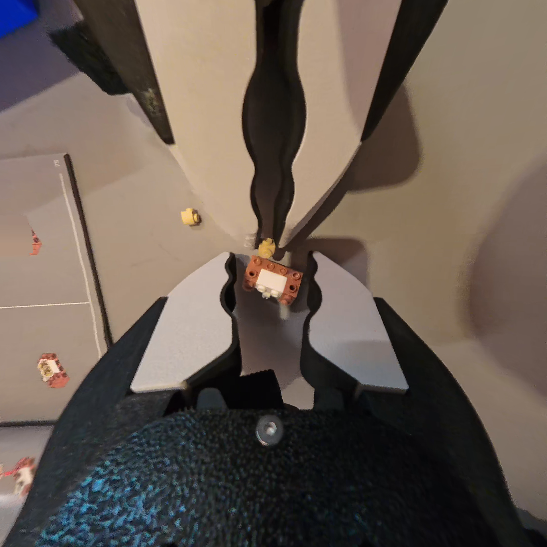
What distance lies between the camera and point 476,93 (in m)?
0.12

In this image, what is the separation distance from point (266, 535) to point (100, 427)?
4.2 centimetres

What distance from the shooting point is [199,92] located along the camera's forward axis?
0.06m

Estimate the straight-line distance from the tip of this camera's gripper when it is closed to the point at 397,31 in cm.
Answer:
10.3

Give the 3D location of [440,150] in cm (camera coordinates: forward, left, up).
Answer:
(13.0, -9.5, 7.0)

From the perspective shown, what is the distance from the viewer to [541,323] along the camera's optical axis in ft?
0.48

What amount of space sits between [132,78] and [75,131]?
0.12 m

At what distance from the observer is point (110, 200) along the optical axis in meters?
0.14

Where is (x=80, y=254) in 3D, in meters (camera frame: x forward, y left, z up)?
(0.150, 0.127, 0.012)

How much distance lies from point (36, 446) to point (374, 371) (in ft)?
0.72

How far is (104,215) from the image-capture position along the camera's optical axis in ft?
0.48

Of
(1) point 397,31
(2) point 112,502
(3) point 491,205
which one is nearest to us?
(2) point 112,502

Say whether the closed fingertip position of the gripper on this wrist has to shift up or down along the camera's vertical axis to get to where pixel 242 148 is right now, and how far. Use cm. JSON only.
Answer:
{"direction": "up", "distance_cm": 2.9}

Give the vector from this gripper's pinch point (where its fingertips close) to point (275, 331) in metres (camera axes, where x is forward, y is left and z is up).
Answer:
(0.014, -0.002, -0.050)

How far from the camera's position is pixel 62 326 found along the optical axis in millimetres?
160

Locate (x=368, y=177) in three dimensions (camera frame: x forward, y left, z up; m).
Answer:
(0.135, -0.056, 0.057)

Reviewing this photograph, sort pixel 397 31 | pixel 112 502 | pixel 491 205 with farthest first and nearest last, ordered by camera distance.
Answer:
pixel 491 205 > pixel 397 31 > pixel 112 502

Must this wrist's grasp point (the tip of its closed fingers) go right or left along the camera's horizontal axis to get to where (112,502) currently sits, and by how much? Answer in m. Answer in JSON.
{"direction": "left", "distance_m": 0.027}

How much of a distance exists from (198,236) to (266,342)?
84 mm

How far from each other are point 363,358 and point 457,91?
0.15 metres

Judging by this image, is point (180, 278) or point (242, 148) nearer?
point (242, 148)

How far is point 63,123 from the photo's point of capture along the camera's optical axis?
0.14 m

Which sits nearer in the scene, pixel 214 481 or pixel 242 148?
pixel 214 481

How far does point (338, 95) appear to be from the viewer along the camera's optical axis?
0.227ft

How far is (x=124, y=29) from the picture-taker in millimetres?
52

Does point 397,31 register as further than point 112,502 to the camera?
Yes

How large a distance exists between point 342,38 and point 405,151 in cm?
9.1
